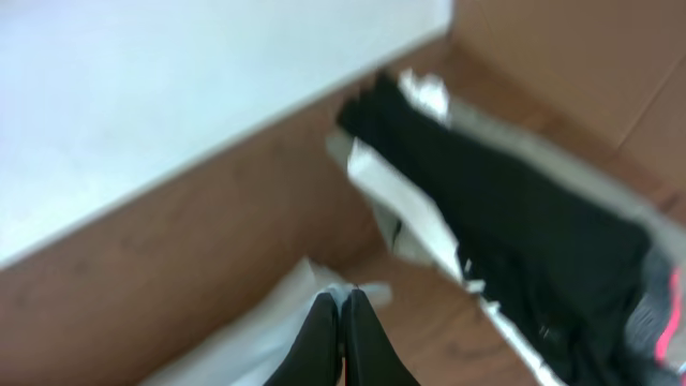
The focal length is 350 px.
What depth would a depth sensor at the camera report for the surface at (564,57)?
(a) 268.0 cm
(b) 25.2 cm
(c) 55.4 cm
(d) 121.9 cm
(c) 55.4 cm
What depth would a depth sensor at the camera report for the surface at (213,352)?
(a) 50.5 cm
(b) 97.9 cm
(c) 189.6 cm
(a) 50.5 cm
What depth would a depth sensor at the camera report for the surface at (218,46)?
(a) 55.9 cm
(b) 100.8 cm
(a) 55.9 cm
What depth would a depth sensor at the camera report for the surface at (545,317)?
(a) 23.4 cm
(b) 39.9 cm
(b) 39.9 cm
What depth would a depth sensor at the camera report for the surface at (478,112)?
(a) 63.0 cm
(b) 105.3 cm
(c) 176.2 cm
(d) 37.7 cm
(a) 63.0 cm
